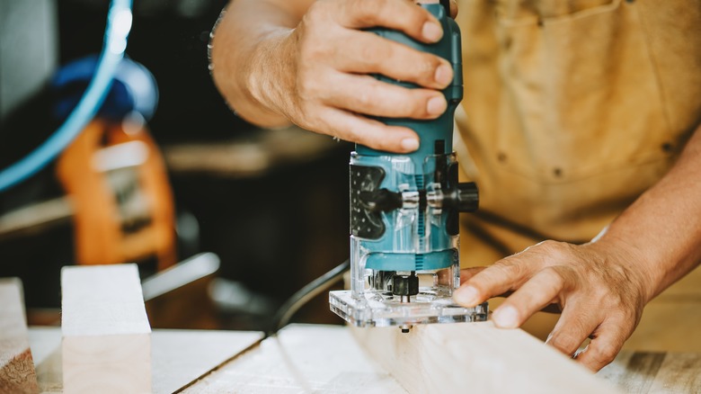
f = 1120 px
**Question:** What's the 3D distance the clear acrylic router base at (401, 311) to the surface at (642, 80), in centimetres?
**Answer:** approx 38.0 cm

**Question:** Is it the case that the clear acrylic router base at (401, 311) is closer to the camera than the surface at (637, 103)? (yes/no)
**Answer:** yes

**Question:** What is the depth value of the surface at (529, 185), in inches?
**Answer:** Roughly 40.5 in from the viewpoint.

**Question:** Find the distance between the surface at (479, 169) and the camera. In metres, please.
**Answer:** Roughly 1.059 m.

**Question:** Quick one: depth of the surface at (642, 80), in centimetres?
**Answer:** Depth: 96.4 cm.

